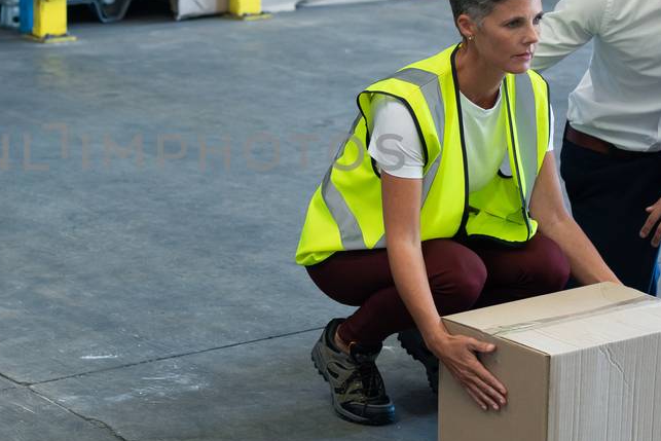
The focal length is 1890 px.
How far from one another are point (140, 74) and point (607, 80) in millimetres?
4571

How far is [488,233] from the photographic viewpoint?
5.00m

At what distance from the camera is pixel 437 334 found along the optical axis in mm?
4577

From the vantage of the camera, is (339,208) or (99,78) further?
(99,78)

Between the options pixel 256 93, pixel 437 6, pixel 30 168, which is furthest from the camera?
pixel 437 6

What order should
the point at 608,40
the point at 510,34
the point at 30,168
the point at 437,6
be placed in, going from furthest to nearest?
the point at 437,6, the point at 30,168, the point at 608,40, the point at 510,34

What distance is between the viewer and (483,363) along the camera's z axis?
15.0ft

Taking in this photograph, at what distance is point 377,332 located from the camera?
16.3ft

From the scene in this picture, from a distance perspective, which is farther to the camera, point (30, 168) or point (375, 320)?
point (30, 168)

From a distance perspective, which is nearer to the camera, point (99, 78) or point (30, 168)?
point (30, 168)

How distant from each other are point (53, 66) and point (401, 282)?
560 cm

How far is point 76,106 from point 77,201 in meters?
1.77

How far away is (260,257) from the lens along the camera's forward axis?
260 inches

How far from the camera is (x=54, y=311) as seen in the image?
600 cm

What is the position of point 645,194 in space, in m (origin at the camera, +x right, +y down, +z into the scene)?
(0.89, -0.07, 5.47)

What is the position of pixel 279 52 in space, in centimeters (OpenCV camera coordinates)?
(-28, -91, 1029)

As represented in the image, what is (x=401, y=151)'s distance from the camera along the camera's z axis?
15.2ft

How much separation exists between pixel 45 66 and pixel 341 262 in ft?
17.3

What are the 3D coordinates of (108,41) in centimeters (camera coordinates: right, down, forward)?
(-126, -101, 1062)

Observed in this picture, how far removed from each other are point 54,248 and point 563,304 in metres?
2.46

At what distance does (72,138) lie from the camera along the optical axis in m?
8.35

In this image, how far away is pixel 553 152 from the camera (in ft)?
16.5

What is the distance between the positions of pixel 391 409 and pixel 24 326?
1.34 m
